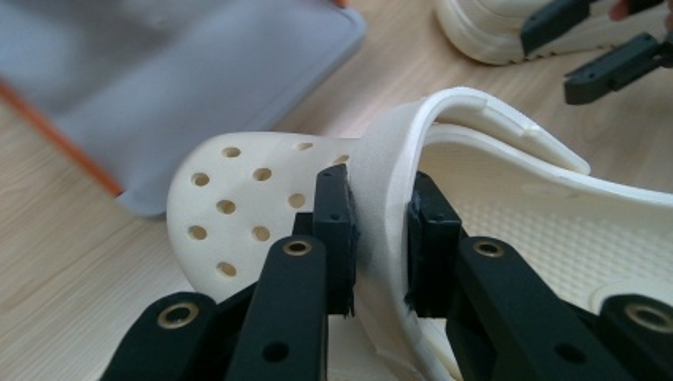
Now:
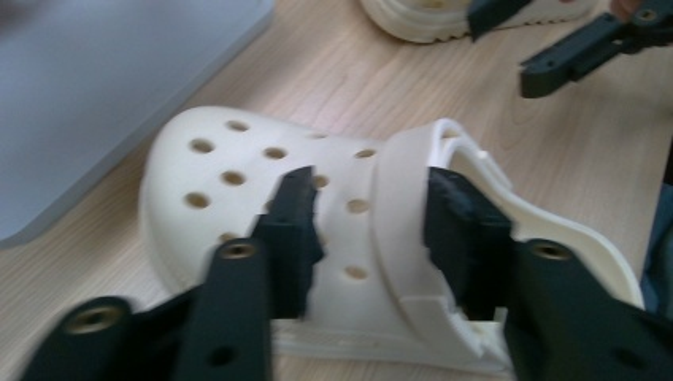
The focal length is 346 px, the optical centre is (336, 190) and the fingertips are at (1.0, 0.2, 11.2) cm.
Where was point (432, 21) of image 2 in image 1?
[507, 45]
